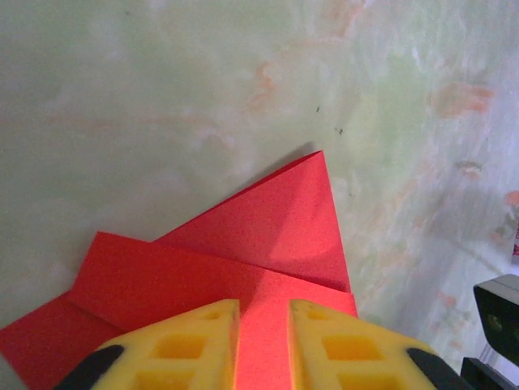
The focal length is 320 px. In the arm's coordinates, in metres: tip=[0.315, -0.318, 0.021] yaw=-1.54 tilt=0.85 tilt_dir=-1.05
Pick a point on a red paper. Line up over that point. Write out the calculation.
Red paper: pixel (134, 283)
Where the gripper would land: (256, 291)
Offset right in the picture ~ -0.036 m
Offset up in the picture ~ 0.012 m
Picture right, in the arm's axes = (cos(yaw), sin(yaw)) = (cos(-1.54), sin(-1.54)) = (0.031, -1.000)
Picture up, in the arm's axes = (-sin(yaw), cos(yaw)) = (1.000, 0.031)
Move = offset right * picture right + offset up * picture up = -0.036 * (0.031, -1.000) + 0.012 * (1.000, 0.031) = (0.011, 0.036) m
Target = tip + move = (0.315, -0.318) + (0.011, 0.036) = (0.326, -0.282) m
Distance to move = sqrt(0.011**2 + 0.036**2) = 0.038 m
Already lined up (within 0.02 m)? 0.038 >= 0.02, so no
